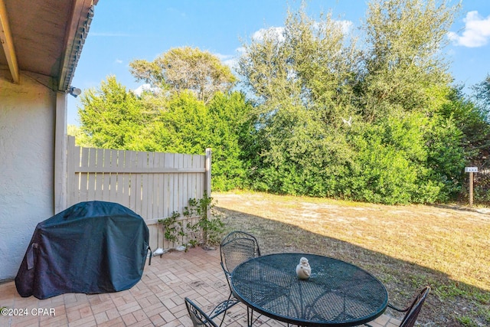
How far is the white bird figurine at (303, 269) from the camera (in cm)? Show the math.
Endpoints: (303, 256), (303, 279)
True size ≈ 14.6 cm
Apparent size = 279 - 256 = 23 px
Focal length ≈ 240 px
Distance from the camera = focal length * true size / apparent size = 240 * 14.6 / 23 = 152.3 cm
